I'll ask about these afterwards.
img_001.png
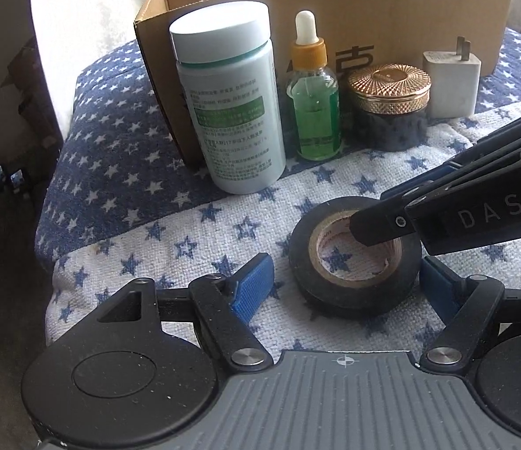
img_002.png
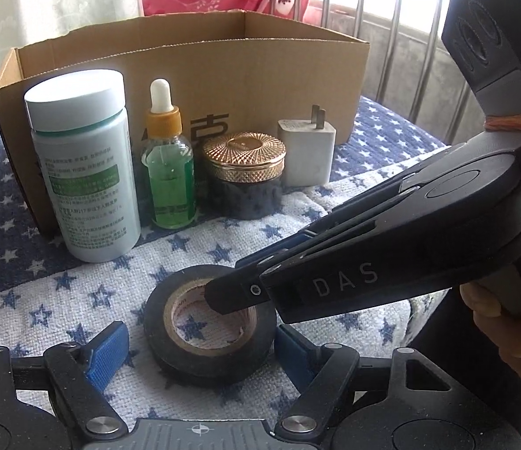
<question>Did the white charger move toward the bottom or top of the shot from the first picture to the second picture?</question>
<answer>Bottom</answer>
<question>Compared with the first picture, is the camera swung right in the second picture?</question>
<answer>Yes</answer>
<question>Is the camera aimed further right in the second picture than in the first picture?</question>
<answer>Yes</answer>
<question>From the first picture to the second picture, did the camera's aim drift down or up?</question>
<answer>Up</answer>
